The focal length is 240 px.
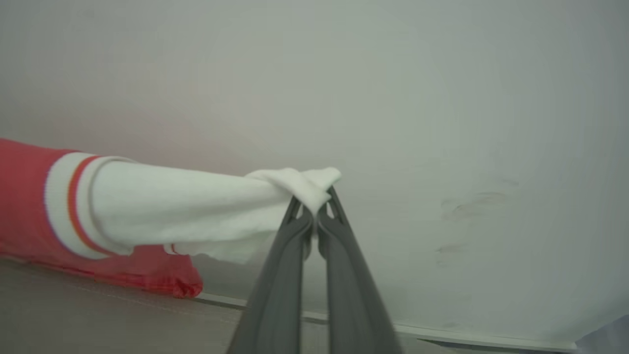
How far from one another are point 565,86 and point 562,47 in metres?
0.046

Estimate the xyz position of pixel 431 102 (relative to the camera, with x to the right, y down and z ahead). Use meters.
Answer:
(0.134, -0.082, 0.270)

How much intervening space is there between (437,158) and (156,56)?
1.146 ft

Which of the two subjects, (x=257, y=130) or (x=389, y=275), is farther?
(x=389, y=275)

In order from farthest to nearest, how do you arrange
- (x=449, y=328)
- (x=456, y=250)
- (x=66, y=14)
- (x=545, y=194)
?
(x=449, y=328)
(x=456, y=250)
(x=545, y=194)
(x=66, y=14)

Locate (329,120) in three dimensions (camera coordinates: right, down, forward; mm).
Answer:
(20, -65, 285)

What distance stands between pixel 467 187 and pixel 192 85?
0.376m

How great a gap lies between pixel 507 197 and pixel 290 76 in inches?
13.38

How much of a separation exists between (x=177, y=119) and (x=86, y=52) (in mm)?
112

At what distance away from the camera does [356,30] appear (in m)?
0.232

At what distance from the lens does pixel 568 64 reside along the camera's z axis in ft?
0.788

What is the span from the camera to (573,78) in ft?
0.813

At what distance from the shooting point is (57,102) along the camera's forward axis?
0.910ft

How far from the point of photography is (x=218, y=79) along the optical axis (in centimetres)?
26.1

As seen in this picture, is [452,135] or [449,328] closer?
[452,135]

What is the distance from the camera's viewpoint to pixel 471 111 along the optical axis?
0.899 feet

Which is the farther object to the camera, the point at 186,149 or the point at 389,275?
the point at 389,275

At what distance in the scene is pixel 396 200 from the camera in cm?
34.9

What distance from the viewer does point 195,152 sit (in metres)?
0.314

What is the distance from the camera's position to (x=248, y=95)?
0.270m

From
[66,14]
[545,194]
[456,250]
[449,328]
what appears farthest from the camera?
[449,328]

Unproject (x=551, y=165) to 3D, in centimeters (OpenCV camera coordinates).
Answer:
(32.2, -1.2, 30.9)

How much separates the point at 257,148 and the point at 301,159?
5.9cm
